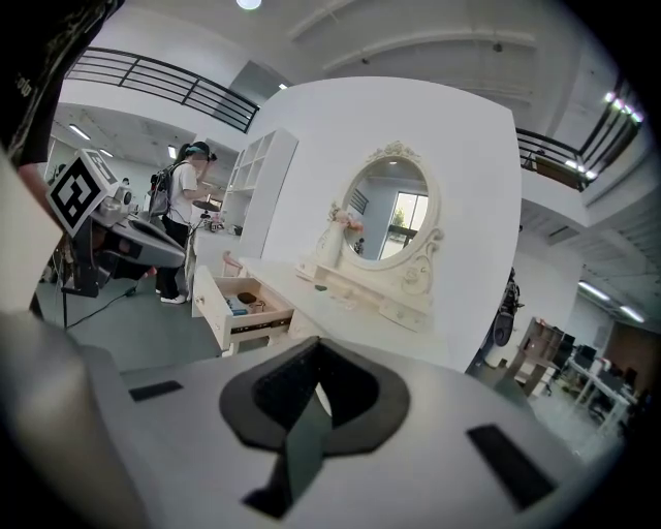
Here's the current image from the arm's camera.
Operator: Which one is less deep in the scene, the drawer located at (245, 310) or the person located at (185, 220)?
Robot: drawer
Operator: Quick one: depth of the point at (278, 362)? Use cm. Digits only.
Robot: 7.3
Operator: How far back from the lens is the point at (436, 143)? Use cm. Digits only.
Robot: 56.5
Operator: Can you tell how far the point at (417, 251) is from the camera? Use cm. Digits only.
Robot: 62.1
